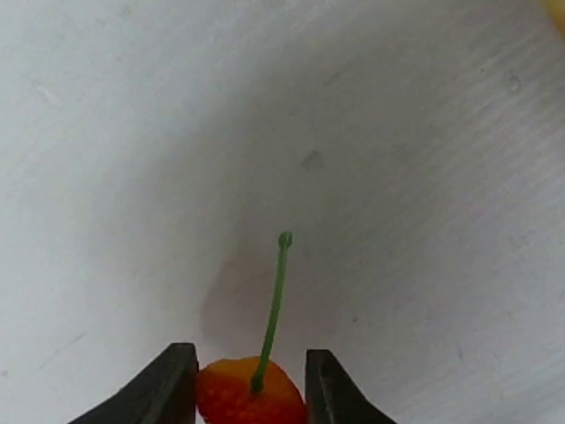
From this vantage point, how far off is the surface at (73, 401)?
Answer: 17.6 centimetres
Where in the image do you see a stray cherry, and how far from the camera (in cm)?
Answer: (251, 409), 13.3 centimetres
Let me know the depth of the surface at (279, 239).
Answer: 14.6 centimetres
